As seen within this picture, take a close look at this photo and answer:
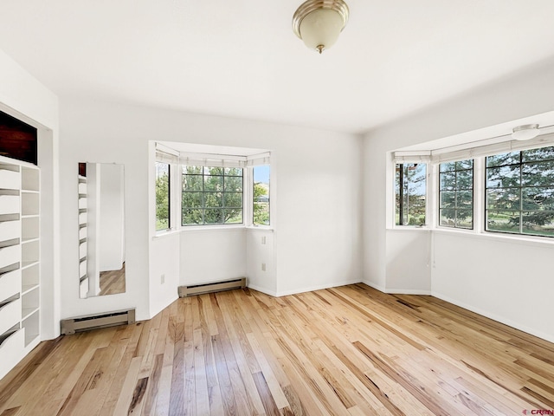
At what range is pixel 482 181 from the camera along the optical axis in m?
3.01

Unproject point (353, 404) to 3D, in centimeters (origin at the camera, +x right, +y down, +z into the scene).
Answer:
(52, 132, 162)

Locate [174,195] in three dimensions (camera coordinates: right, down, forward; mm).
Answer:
(-1450, -177, 3396)

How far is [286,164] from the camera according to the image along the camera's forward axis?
345 centimetres

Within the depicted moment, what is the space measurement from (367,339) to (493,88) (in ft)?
8.90

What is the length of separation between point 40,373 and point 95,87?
97.8 inches

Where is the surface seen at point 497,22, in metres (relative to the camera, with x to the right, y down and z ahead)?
(1.33, -1.12, 1.45)

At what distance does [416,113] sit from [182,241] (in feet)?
11.6

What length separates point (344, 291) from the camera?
11.9 ft

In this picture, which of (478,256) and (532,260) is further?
(478,256)

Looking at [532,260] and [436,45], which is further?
[532,260]

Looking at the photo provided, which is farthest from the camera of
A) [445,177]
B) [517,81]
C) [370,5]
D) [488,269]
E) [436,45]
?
[445,177]

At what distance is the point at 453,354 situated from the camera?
215 cm

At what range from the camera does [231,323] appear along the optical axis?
2.69m

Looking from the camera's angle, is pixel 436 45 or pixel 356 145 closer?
pixel 436 45

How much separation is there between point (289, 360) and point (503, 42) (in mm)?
2863

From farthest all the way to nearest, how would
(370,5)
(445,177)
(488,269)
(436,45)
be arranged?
(445,177), (488,269), (436,45), (370,5)

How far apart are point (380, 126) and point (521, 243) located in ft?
7.04

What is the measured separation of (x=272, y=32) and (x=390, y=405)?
2.57 meters

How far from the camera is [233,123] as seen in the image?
3158 mm

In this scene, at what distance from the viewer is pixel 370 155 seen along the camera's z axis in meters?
3.81

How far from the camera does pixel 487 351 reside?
2176mm

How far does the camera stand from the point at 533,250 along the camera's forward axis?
2.46m
